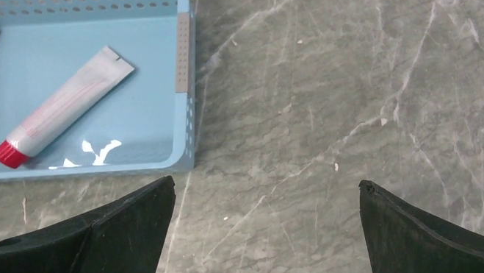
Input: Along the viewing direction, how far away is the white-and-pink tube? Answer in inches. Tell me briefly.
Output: Depth: 14.1 in.
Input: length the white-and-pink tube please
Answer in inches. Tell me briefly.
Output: Estimated 6.4 in.
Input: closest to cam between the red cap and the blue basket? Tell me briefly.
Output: The red cap, it seems.
